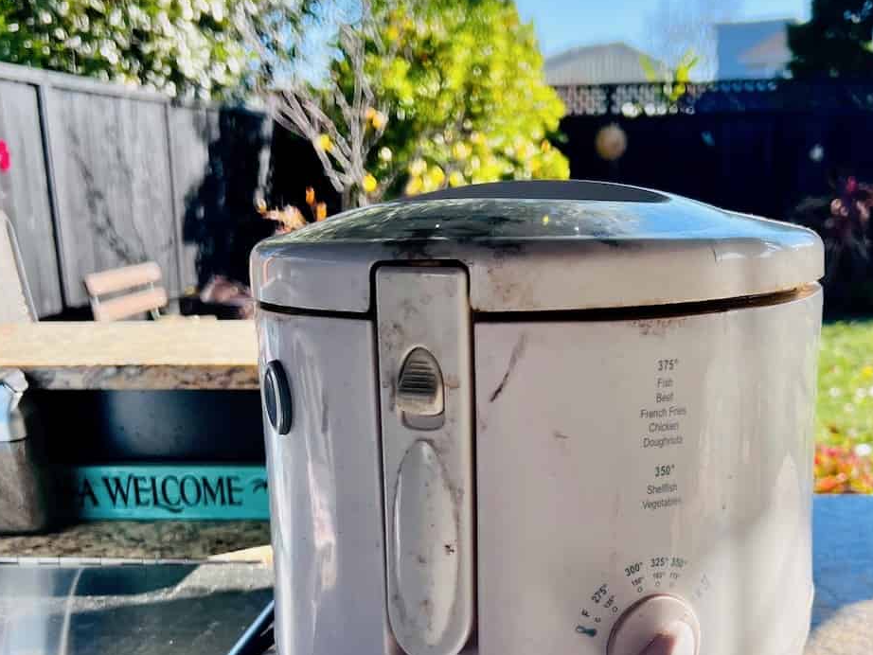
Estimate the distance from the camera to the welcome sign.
1.4 m.
